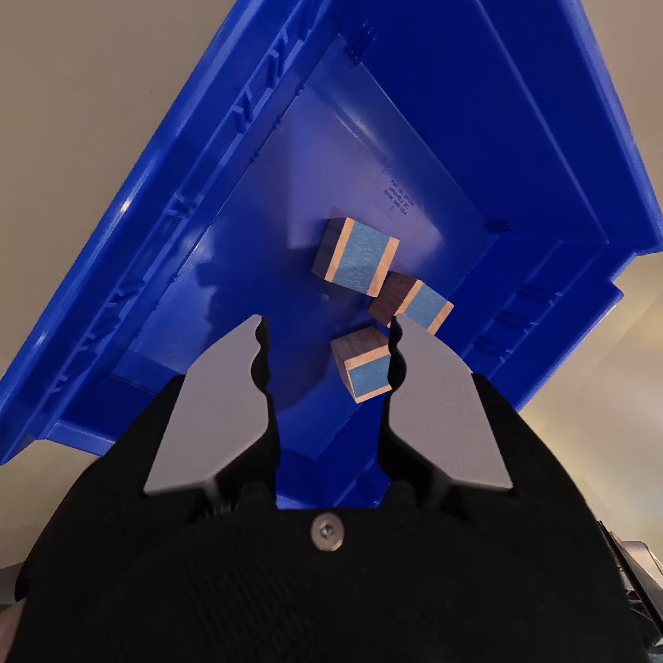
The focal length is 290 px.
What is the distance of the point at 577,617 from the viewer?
1.70 inches

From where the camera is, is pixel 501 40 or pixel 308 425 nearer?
pixel 501 40

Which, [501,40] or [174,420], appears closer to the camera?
[174,420]

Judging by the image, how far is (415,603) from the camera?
0.138 feet

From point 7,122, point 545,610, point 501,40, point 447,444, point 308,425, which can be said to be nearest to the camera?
point 545,610

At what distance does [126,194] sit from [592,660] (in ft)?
0.455

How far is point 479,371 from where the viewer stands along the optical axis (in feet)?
0.644

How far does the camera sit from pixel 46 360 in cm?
10.5

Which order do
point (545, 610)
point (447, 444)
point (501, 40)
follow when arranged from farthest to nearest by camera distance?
point (501, 40) > point (447, 444) > point (545, 610)

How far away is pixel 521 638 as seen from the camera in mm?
39

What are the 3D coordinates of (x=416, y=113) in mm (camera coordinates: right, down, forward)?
(54, -139, 183)

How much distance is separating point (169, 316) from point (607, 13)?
38.0 cm

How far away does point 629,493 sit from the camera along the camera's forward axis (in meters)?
0.548

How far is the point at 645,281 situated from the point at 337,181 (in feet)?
1.186

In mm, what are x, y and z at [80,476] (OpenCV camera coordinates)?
(-192, 111, 218)

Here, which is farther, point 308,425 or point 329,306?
point 308,425

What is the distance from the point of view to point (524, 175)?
172mm

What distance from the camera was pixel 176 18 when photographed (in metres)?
0.151

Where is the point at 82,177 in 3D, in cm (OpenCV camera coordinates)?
(-14.1, -8.7, 16.2)

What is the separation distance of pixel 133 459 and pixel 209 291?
0.148 metres

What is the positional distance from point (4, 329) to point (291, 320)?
0.579ft

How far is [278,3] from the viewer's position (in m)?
0.089

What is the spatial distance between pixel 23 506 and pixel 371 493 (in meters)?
0.265
